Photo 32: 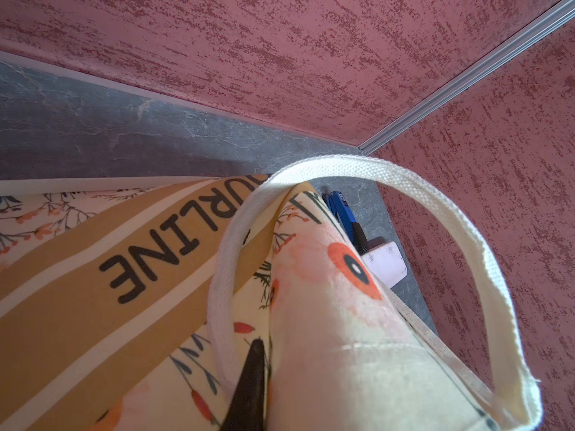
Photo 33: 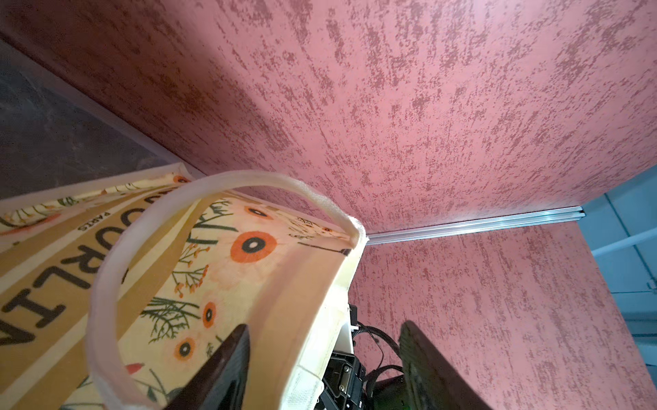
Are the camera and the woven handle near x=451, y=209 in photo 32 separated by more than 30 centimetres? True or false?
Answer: False
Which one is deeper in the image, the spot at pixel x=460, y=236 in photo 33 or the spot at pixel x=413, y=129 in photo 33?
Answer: The spot at pixel x=460, y=236 in photo 33
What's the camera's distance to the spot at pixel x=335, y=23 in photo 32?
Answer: 39.2 centimetres
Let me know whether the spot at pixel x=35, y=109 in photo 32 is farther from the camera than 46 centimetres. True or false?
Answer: False
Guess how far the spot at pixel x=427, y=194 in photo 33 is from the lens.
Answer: 60.6 centimetres
